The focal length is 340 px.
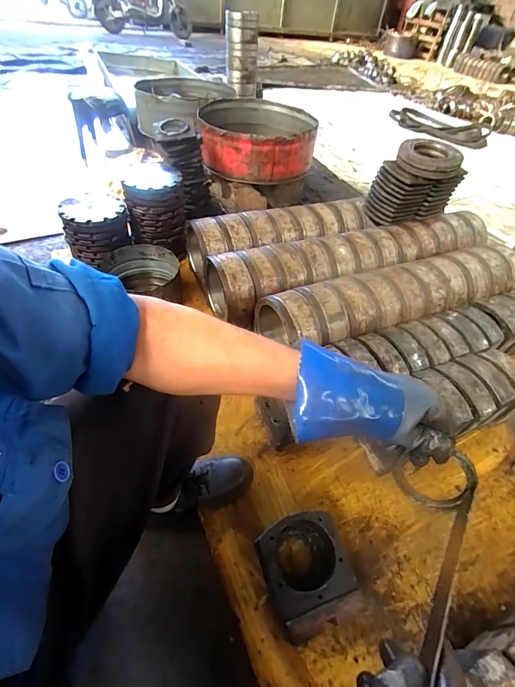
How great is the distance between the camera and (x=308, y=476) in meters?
0.840

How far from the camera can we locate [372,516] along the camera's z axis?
2.576ft

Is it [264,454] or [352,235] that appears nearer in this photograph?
[264,454]

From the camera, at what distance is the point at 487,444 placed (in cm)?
92.4

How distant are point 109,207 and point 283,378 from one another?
1.018 meters

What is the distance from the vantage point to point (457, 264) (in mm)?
1125

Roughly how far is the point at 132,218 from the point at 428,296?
1003 mm

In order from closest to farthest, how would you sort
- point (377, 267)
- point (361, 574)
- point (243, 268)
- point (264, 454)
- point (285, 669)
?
point (285, 669) < point (361, 574) < point (264, 454) < point (243, 268) < point (377, 267)

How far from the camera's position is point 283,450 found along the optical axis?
0.879 meters

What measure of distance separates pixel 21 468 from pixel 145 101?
1674 mm

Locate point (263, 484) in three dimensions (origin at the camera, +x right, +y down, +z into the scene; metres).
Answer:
(0.014, 0.339, 0.813)

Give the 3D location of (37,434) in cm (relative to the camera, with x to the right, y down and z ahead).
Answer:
(-19.0, 7.9, 29.0)

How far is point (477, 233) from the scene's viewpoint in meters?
1.256

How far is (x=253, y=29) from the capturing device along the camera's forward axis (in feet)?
5.494

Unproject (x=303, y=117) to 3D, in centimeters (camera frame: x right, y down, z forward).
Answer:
(21.6, -106.2, 156.9)

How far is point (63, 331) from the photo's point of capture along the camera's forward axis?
0.277 meters

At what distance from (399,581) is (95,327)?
777 millimetres

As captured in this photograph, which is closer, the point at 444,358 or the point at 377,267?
the point at 444,358

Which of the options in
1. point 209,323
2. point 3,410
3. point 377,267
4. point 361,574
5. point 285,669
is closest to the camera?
point 3,410

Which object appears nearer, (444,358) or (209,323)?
(209,323)

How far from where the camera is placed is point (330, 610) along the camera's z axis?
0.599 metres

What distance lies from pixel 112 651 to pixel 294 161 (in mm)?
1600

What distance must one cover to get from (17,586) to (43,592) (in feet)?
0.162
